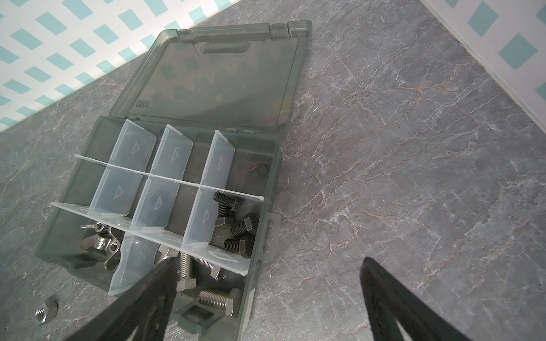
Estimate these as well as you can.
For the black screw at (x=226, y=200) to reach the lid, which vertical direction in the image does it need to move? Up
Toward which side of the picture must the black screw be pushed to come into line with the gripper? Right
Judging by the picture, is the gripper right of the lid or left of it? Right
